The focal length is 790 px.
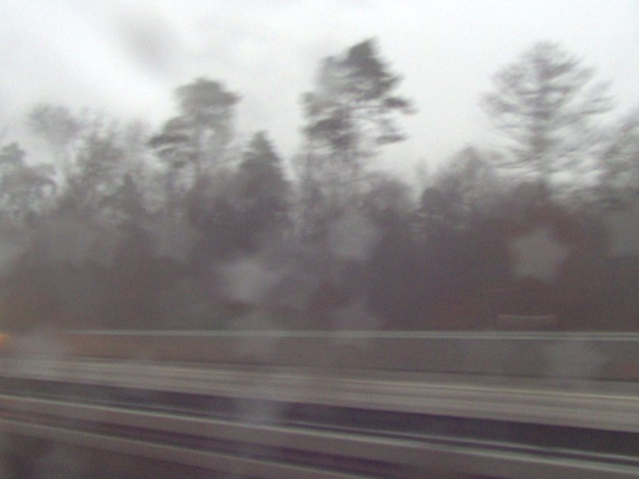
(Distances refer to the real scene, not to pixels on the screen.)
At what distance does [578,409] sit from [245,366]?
2017 mm

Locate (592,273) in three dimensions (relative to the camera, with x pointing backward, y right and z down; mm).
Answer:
(-29730, 10241, 1263)

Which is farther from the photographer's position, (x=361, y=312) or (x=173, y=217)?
(x=173, y=217)

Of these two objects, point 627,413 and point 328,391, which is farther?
point 328,391

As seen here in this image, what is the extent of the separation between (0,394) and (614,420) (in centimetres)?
556

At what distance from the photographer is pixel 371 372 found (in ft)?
13.7

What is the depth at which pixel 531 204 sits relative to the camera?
31490 millimetres

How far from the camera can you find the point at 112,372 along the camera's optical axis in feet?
18.7

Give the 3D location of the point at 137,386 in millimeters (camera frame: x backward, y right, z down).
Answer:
(-6141, -1439, 1134)

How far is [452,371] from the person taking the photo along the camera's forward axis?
3.88 meters

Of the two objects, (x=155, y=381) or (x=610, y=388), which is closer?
(x=610, y=388)

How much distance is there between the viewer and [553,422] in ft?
12.9

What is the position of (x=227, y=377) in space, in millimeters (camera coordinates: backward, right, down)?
(-4852, -573, 840)

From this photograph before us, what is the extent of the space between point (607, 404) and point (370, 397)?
142cm

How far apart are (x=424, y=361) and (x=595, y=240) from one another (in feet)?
93.8

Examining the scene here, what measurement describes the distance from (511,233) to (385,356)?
2864cm

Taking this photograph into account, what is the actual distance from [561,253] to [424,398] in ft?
91.4

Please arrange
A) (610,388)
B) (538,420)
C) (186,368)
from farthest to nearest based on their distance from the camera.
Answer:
(186,368) > (538,420) > (610,388)

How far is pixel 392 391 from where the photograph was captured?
4.14 m

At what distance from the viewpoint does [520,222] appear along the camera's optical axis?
103 feet

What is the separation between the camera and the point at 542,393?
353cm

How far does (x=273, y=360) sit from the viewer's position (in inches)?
182

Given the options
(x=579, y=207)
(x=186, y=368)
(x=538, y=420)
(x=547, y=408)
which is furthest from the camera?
(x=579, y=207)
